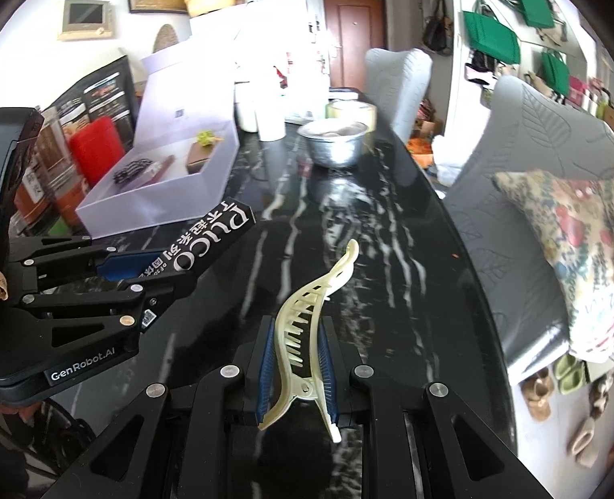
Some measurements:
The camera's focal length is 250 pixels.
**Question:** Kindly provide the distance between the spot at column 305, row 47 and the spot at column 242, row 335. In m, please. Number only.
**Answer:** 0.594

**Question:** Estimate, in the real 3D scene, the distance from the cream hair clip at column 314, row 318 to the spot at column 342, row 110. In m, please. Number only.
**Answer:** 0.439

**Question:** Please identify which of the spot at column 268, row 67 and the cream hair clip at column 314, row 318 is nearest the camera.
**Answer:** cream hair clip at column 314, row 318

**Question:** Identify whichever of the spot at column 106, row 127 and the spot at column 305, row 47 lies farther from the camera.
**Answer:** spot at column 305, row 47

